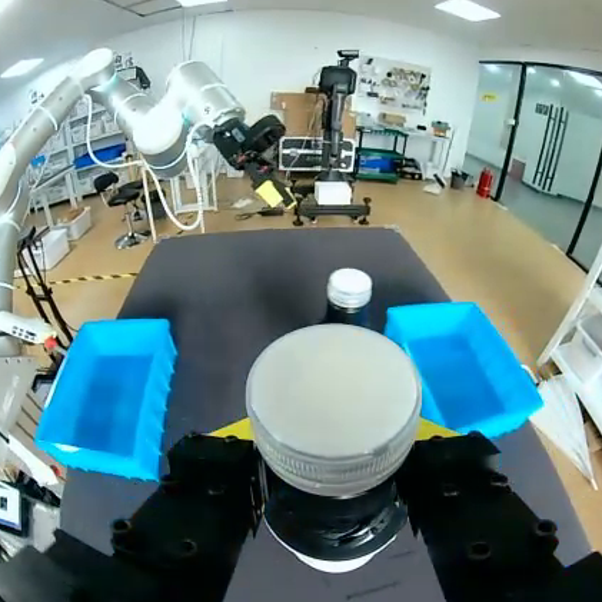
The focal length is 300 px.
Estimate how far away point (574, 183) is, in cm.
262.8
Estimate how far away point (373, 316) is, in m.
0.55
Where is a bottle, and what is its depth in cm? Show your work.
Position in the image: (346, 285)
Opposite edges: (327, 295), (370, 299)
Apparent span = √((370 - 327)² + (299 - 295)²) = 43 px
Real span ≈ 4.0 cm
Depth = focal length × real span / apparent span = 300 × 4.0 / 43 = 27.9 cm
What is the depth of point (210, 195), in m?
2.78
